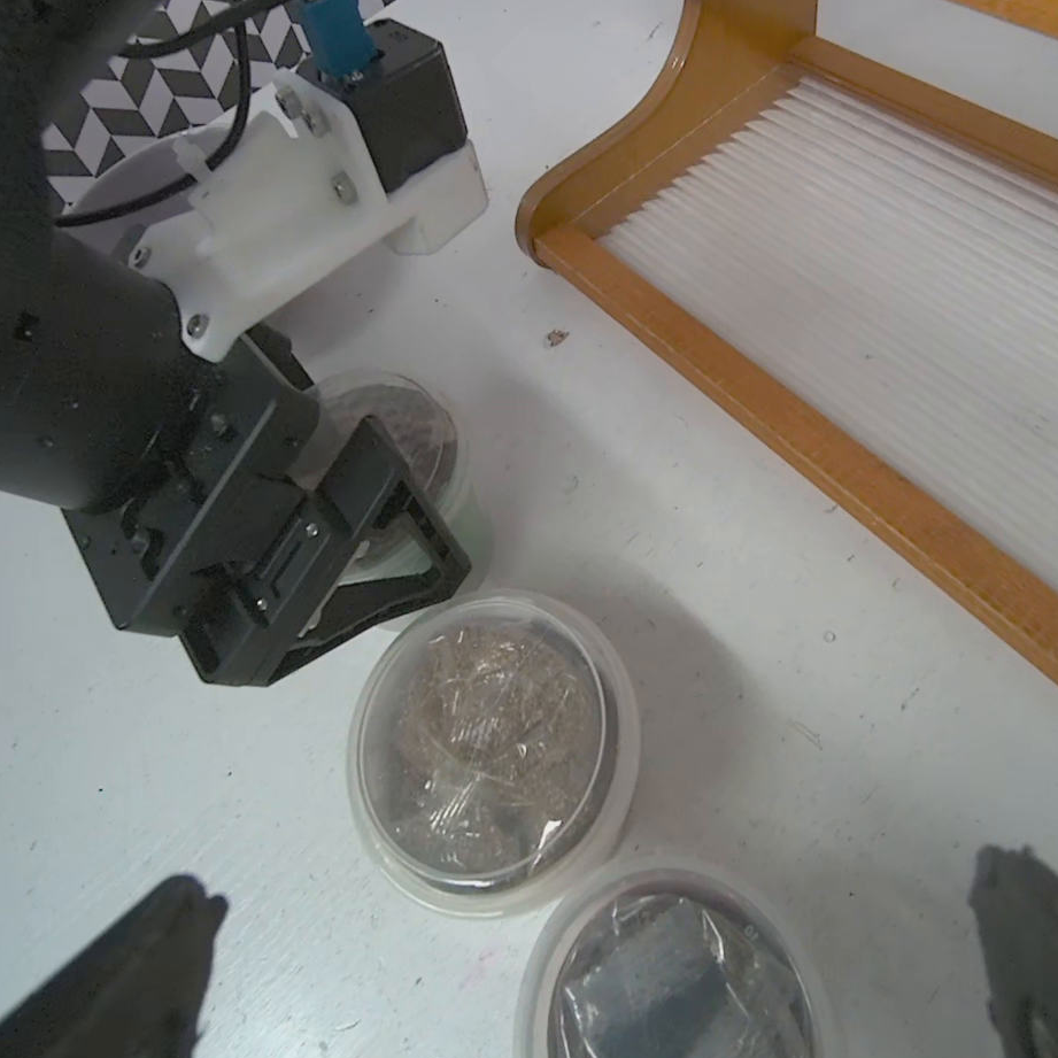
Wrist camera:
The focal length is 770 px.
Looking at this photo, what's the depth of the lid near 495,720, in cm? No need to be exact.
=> ~20 cm
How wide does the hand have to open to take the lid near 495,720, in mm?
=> ~77 mm
